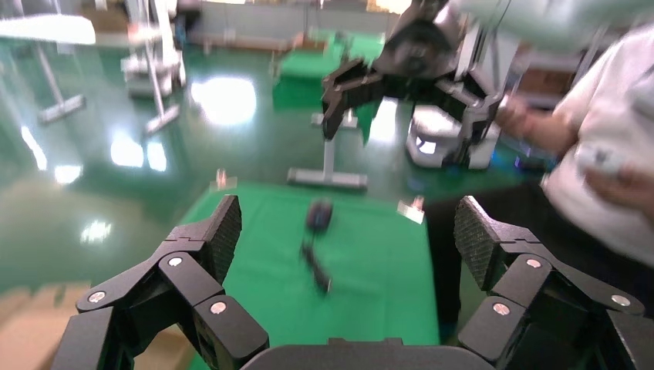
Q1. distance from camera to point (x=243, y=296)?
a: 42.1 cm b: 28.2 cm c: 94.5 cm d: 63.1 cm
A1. d

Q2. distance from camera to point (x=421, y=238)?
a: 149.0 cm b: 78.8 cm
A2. b

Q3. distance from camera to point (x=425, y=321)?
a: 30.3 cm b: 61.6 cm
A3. b

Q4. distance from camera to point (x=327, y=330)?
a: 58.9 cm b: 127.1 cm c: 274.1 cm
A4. a

